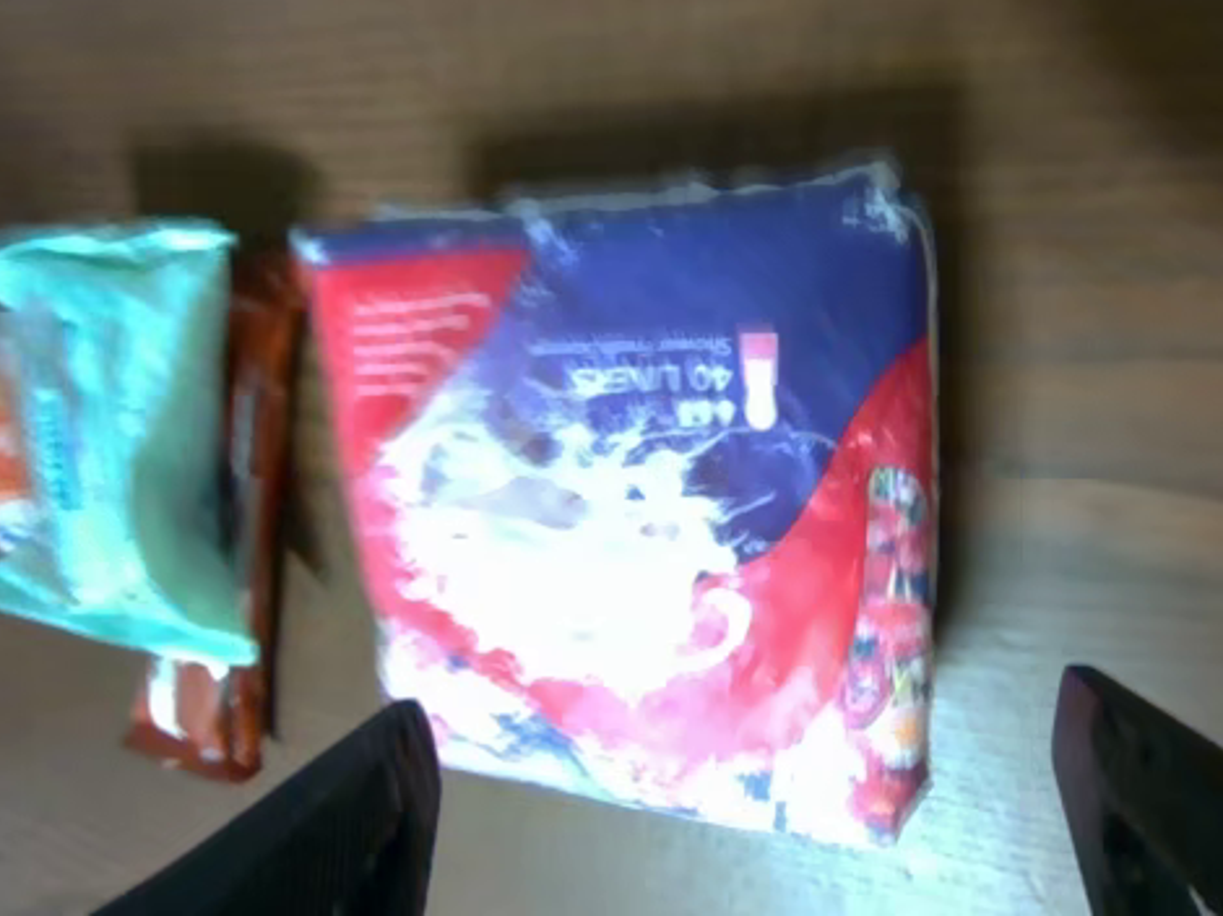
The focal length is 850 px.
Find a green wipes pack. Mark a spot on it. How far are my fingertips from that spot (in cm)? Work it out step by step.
Where the fingertips would meet: at (719, 754), depth ≈ 9.5 cm
Green wipes pack: at (107, 329), depth ≈ 20.4 cm
Forward = object depth - fingertip depth = 20.4 - 9.5 = 10.9 cm
Right of the fingertips ≈ -14.9 cm
Down from the fingertips ≈ -6.3 cm
Total distance = sqrt(forward^2 + right^2 + down^2) = sqrt(10.9^2 + (-14.9)^2 + (-6.3)^2) = 19.5 cm
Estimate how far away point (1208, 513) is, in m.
0.173
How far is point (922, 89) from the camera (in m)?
0.178
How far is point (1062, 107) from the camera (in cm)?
17.0
